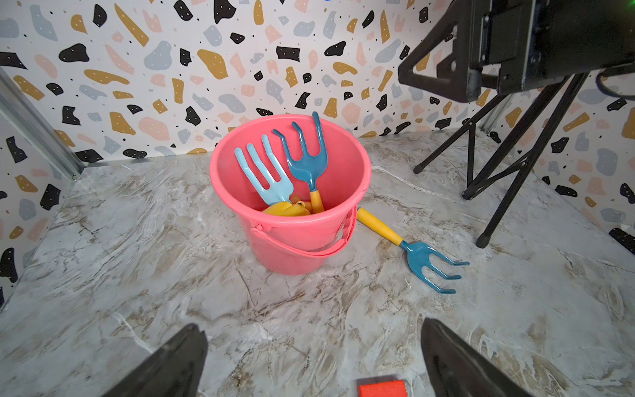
The straight-line distance between the gripper tips and the fork seen at column 307, row 168 is 30.2 cm.
The forward offset of the bucket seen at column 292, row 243 from the gripper's fingertips along the gripper's pointing direction is 16.0 cm.
